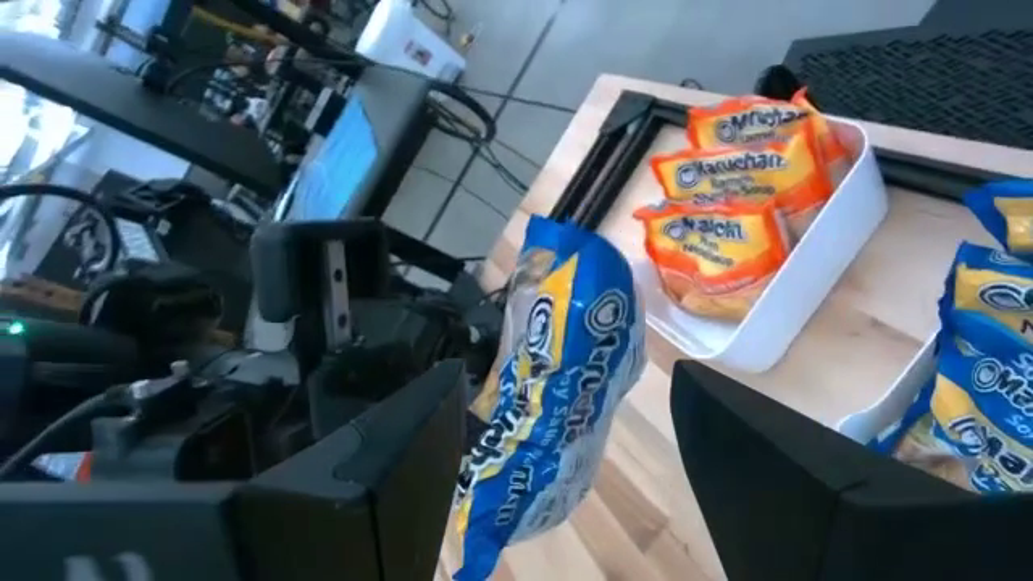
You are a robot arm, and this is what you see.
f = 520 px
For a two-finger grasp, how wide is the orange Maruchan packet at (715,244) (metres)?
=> 0.111 metres.
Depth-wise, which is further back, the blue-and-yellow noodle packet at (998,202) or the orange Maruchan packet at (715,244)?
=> The orange Maruchan packet.
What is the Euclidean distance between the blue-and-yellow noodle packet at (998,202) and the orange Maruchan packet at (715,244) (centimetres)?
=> 16.8 centimetres.
